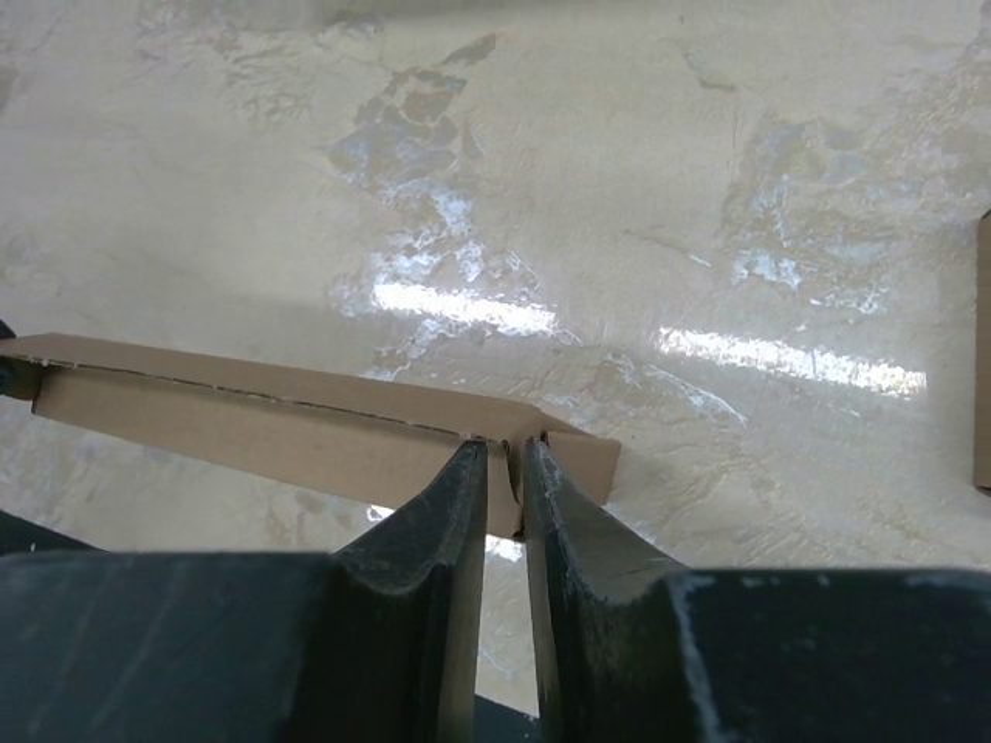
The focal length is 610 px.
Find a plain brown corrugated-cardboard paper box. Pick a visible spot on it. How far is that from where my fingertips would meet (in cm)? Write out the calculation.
Where the fingertips would meet: pixel (501, 454), depth ≈ 14.9 cm
Plain brown corrugated-cardboard paper box: pixel (363, 440), depth ≈ 17.4 cm
Forward = object depth − fingertip depth = 17.4 − 14.9 = 2.5 cm
Right of the fingertips ≈ -4.0 cm
Down from the fingertips ≈ -0.1 cm
Straight-line distance = √(forward² + right² + down²) = √(2.5² + (-4.0)² + (-0.1)²) = 4.7 cm
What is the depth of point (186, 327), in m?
0.377
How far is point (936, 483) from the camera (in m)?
0.244
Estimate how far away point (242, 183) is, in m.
0.375
